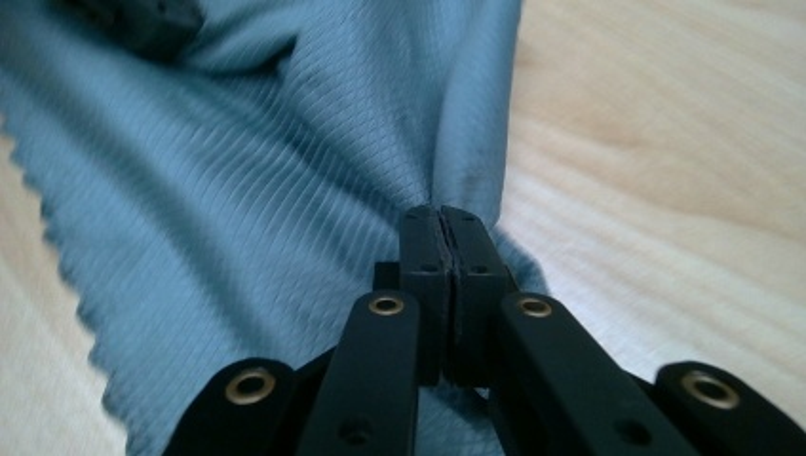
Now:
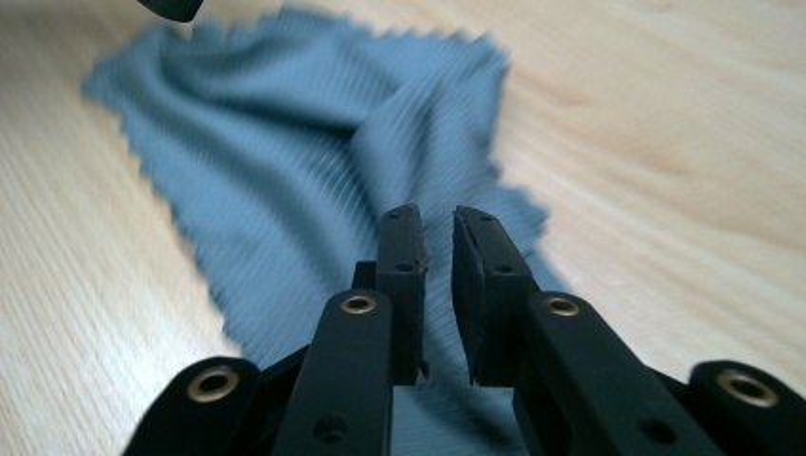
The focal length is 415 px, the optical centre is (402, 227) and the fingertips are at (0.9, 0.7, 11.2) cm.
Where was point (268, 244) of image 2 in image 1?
[159, 246]
